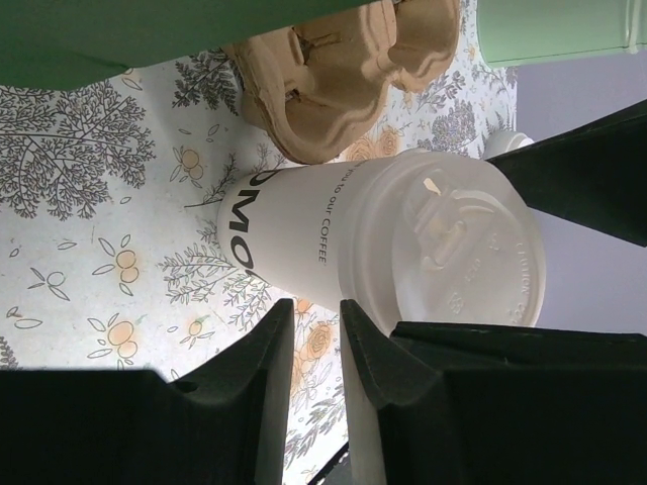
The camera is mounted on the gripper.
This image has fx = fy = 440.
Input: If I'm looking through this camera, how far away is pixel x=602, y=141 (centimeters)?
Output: Roughly 15.5 cm from the viewpoint.
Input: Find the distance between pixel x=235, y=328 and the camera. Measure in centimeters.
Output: Roughly 26.8 cm.
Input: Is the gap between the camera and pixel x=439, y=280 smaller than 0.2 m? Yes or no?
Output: yes
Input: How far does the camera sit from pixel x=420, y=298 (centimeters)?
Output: That's 15.0 cm.
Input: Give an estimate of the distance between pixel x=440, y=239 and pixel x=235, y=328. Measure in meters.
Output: approx 0.158 m
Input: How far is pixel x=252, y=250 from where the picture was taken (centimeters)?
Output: Roughly 22.0 cm from the viewpoint.
